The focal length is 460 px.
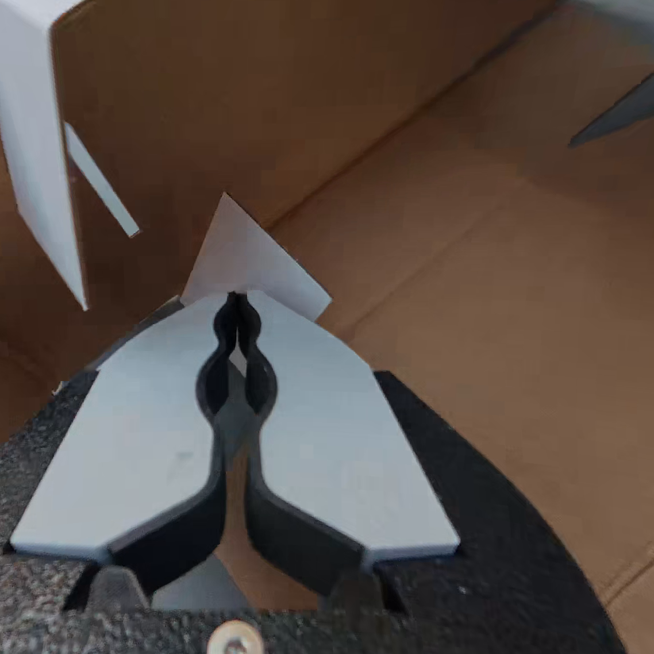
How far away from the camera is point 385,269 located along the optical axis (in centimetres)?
17.5

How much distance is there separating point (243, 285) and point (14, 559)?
107mm

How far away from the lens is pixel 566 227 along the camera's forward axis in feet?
0.607

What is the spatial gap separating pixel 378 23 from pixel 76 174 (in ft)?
0.350

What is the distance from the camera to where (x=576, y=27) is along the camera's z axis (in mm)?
215

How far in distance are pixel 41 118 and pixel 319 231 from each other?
11.3 cm

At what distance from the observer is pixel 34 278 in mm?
121

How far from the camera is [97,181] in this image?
11.8cm

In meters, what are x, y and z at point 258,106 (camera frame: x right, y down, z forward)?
(-0.023, -0.067, 0.141)

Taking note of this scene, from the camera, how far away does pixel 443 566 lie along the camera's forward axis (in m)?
0.065

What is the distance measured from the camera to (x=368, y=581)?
60mm

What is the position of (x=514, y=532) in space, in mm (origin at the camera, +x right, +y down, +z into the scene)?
(25, 29, 71)

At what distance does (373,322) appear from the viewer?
0.553 feet

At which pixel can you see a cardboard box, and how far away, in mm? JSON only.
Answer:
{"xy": [284, 34], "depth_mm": 132}
